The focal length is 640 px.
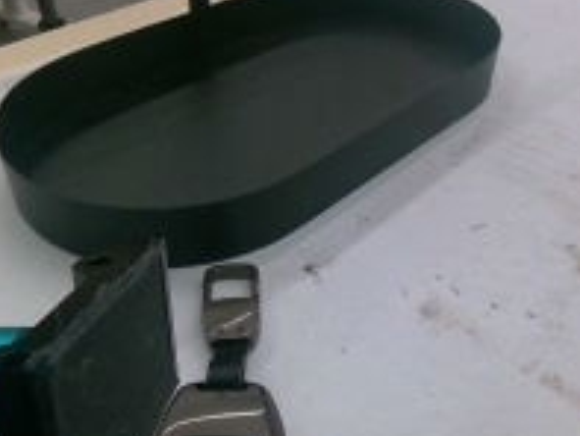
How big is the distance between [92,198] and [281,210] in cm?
9.1

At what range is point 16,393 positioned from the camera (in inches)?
2.78

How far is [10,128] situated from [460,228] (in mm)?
207

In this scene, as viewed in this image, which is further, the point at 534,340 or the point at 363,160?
the point at 363,160

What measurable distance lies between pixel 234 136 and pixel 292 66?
88 millimetres

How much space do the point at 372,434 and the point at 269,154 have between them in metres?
0.166

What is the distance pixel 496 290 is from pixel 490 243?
2.9cm

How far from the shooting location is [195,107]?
1.188ft

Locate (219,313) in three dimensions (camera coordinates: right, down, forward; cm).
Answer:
(-2.5, 3.5, 23.2)

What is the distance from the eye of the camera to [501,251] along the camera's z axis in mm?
268

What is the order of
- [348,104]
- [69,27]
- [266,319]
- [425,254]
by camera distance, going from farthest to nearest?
1. [69,27]
2. [348,104]
3. [425,254]
4. [266,319]

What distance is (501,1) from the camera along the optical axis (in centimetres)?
49.7

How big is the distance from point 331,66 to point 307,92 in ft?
0.124

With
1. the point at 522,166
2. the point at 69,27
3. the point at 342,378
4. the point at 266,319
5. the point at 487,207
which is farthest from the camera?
the point at 69,27

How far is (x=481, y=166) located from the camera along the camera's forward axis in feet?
1.044

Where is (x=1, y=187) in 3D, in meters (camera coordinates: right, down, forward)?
(-0.130, -0.013, 0.307)

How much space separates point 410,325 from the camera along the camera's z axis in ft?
0.773

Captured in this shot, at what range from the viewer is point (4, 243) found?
0.906ft

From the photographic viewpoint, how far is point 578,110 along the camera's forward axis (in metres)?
0.363

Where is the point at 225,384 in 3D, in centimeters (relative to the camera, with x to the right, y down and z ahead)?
(-1.9, 5.1, 19.6)

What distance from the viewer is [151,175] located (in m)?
0.313

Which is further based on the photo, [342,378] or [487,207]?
[487,207]

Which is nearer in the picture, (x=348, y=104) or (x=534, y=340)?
(x=534, y=340)
